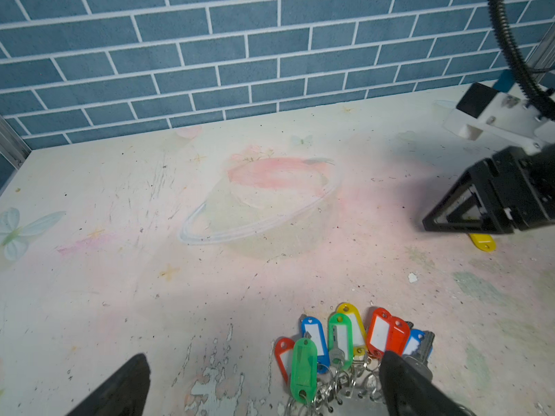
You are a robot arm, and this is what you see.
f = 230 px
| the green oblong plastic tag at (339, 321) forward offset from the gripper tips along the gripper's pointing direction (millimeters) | 113 |
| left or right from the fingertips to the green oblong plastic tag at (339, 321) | right |
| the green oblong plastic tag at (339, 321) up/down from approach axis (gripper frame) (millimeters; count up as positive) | -103 |
